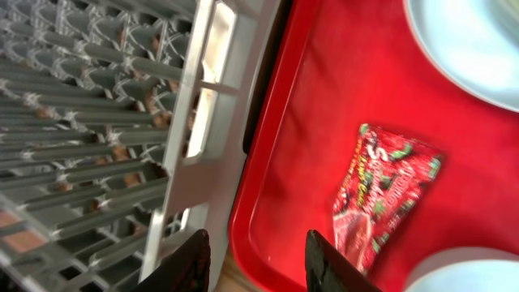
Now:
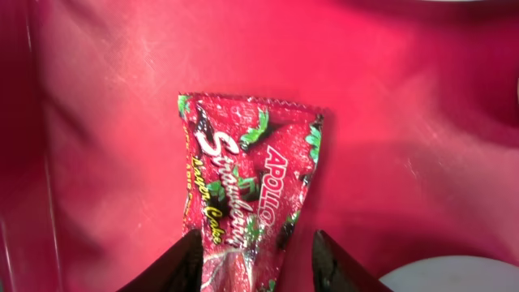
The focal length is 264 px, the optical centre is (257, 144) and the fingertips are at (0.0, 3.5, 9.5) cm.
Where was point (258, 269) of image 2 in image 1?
[376, 228]
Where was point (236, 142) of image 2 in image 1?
[387, 155]
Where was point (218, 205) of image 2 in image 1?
[365, 185]
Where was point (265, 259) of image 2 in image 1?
[382, 223]
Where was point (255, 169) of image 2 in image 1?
[392, 173]
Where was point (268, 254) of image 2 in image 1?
[385, 221]
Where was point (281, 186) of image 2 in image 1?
[405, 185]
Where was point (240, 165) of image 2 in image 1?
[385, 168]
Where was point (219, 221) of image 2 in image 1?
[364, 193]
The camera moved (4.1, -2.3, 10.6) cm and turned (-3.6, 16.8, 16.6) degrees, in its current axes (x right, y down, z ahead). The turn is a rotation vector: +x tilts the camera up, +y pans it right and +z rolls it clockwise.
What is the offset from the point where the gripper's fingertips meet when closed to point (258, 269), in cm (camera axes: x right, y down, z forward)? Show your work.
In image 1: (376, 228)
Lens distortion: small
Without the rotation = (376, 228) rotated by (3.6, -16.8, -16.6) degrees = (306, 181)
Disparity in y = 181 - 269 = -88 px
Pixels from centre = 181 - 144 = 37 px
Depth = (focal length * move down - pixels from centre * move ahead) / disparity = (264 * (-2.3) - 37 * 10.6) / (-88) = (-607.2 - 392.2) / (-88) = -999.4 / (-88) = 11.4 cm
Right of the camera = (x - centre x) * depth / focal length = (258 - 257) * 11.4 / 264 = 0.0 cm
Down from the camera = (y - centre y) * depth / focal length = (269 - 144) * 11.4 / 264 = 5.4 cm
Offset = (right, down, depth) - fingertips = (0.0, 5.4, 11.4) - (0.0, 3.5, 9.5) = (0.0, 1.9, 1.9) cm
Between the fingers? no
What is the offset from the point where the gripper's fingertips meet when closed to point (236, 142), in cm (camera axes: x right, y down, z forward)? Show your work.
In image 1: (387, 155)
Lens distortion: small
Without the rotation = (387, 155) rotated by (3.6, -16.8, -16.6) degrees = (298, 115)
Disparity in x = 298 - 236 = 62 px
Pixels from centre = 298 - 257 = 41 px
Depth = (focal length * move right - pixels from centre * move ahead) / disparity = (264 * 4.1 - 41 * 10.6) / 62 = (1082.4 - 434.6) / 62 = 647.8 / 62 = 10.4 cm
Right of the camera = (x - centre x) * depth / focal length = (236 - 257) * 10.4 / 264 = -0.8 cm
Down from the camera = (y - centre y) * depth / focal length = (142 - 144) * 10.4 / 264 = -0.1 cm
Offset = (right, down, depth) - fingertips = (-0.8, -0.1, 10.4) - (0.0, 3.5, 9.5) = (-0.8, -3.6, 0.9) cm
Between the fingers? no
